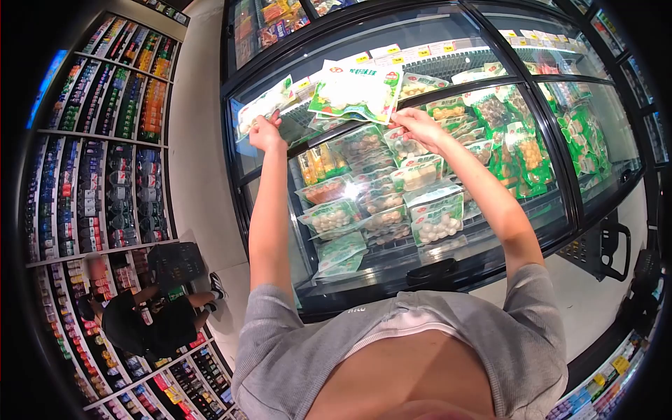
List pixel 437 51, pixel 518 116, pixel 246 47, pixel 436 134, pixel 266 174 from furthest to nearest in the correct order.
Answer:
pixel 246 47 > pixel 518 116 > pixel 437 51 > pixel 266 174 > pixel 436 134

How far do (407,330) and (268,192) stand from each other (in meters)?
0.333

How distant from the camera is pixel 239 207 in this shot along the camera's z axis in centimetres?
58.5

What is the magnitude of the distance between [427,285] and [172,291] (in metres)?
2.102

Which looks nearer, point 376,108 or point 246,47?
point 376,108

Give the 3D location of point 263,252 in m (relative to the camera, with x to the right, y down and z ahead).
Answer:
(-0.138, 0.056, 0.343)

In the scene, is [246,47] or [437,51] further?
[246,47]

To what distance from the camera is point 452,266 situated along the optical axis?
0.426m

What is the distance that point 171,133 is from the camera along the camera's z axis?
64.44 inches

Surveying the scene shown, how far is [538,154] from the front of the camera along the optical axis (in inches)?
21.70

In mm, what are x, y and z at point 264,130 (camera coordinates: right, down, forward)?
(-178, -195, 421)

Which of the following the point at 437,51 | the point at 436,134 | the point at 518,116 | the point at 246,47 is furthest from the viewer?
the point at 246,47

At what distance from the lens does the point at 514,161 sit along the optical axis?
1.976 ft

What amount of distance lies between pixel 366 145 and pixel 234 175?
0.478 m

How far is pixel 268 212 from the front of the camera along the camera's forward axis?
378mm

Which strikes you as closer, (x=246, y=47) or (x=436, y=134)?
(x=436, y=134)

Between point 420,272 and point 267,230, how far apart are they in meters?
0.330

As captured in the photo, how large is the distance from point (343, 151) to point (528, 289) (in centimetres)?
73.1

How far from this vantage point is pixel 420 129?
34.9 cm

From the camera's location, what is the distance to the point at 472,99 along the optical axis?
0.583 metres

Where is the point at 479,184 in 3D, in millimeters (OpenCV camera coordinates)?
(221, -57, 301)

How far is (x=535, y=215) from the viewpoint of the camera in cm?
60.7

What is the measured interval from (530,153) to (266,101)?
90.2 cm
